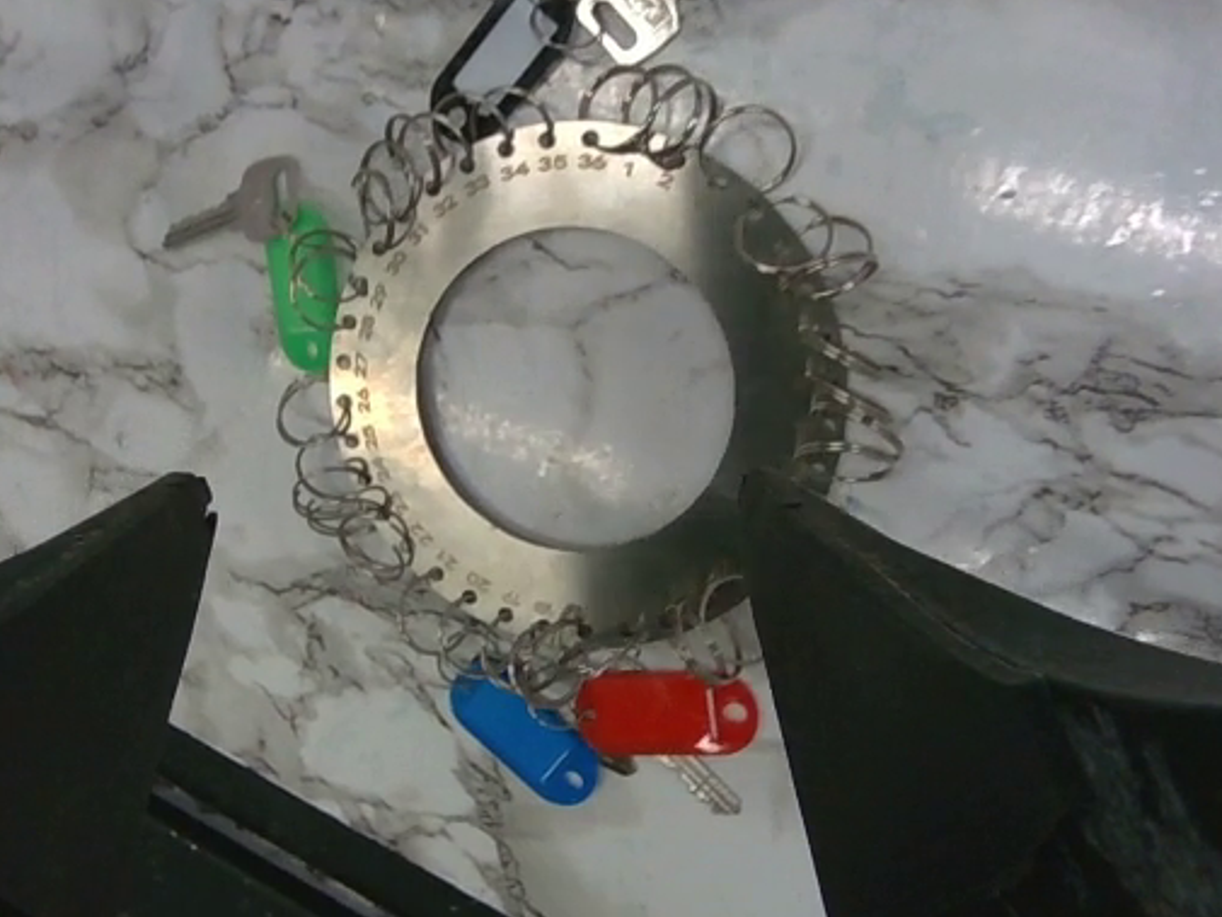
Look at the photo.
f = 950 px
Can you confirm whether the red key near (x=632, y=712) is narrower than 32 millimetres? Yes.
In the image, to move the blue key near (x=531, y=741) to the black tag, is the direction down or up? Up.
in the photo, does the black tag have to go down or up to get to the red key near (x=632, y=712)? Down.
